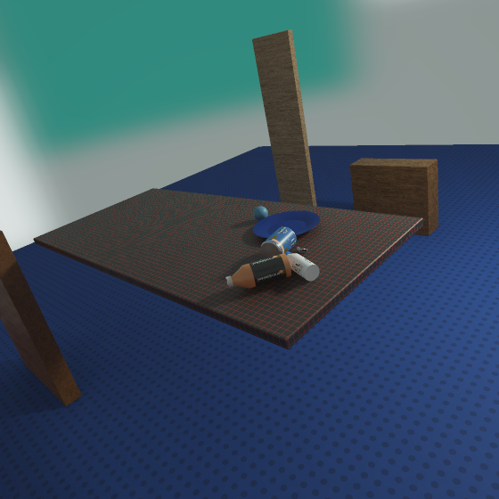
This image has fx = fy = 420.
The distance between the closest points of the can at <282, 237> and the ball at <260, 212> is 24.6 centimetres.
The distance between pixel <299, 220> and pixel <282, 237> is 28.3 centimetres.
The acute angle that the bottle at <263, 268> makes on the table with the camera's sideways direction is 13 deg.
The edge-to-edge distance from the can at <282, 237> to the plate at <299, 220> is 2.2 centimetres.
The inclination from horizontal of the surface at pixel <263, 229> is 18 deg.
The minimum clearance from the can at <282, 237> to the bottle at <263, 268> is 4.2 centimetres.
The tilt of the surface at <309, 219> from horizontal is 18 deg.
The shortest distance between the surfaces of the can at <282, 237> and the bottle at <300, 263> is 1.0 centimetres.
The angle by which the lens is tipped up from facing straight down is 66 deg.
